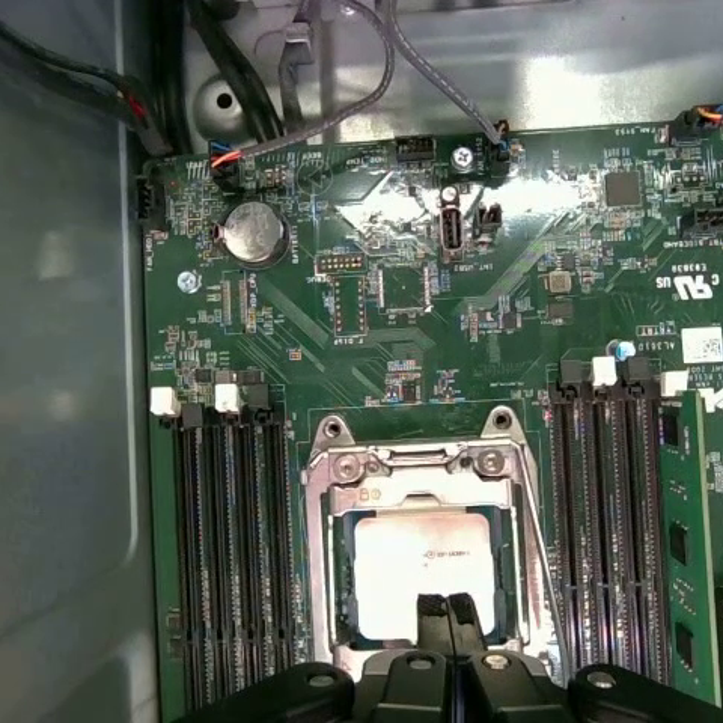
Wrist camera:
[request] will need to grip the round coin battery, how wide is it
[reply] ~2.2 cm
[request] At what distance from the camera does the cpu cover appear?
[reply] ~19.5 cm
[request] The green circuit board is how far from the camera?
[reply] ~19.8 cm
